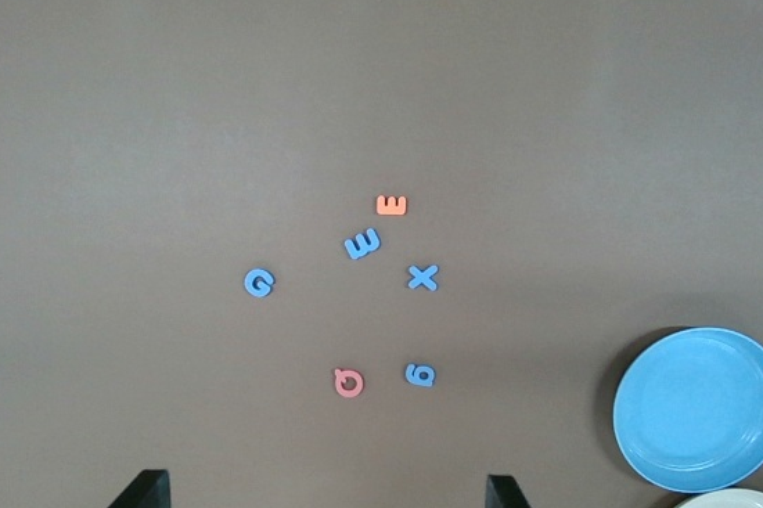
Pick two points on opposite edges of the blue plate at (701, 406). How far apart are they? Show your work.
Actual size ≈ 19.5 cm
Opposite edges: (700, 328), (700, 492)
Apparent size = 492 − 328 = 164 px
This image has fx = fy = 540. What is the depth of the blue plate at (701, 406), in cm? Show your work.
Distance from the camera = focal length × actual size ÷ apparent size = 540 × 19.5 ÷ 164 = 64.2 cm
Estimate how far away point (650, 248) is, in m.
0.612
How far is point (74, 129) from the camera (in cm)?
60.6
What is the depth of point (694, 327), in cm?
62.4
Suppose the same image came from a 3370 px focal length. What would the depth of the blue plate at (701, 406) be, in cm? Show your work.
Distance from the camera = focal length × actual size ÷ apparent size = 3370 × 19.5 ÷ 164 = 400.7 cm
